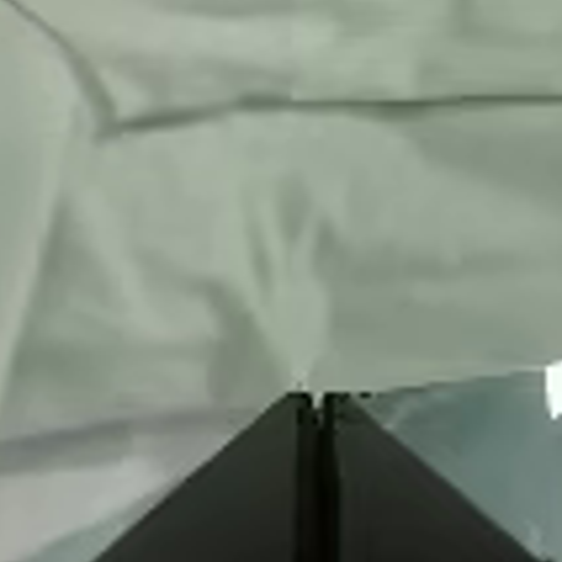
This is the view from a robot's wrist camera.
Query: Need depth of the point at (516, 188) from the camera. In cm, please. A rough figure will do.
Result: The depth is 50 centimeters.
Query: If I drew a straight line from the point at (76, 463) to the point at (516, 188), how long would it be (cm)? A rough figure will do.
Result: Close to 23 centimeters.
Query: Depth estimate for the point at (76, 463), please. In cm, please. A rough figure will do.
Result: About 35 centimeters from the camera.
Query: Along the optical axis, what's the offset from the point at (188, 151) to the point at (490, 2) (cm)? A rough figure will do.
Result: The point at (490, 2) sits 11 centimeters further back.
Query: Say the depth of the point at (82, 432). In cm, please. A rough figure will do.
Result: That's 35 centimeters.
Query: The point at (60, 331) — depth (cm)? A rough figure will do.
Result: Close to 34 centimeters.
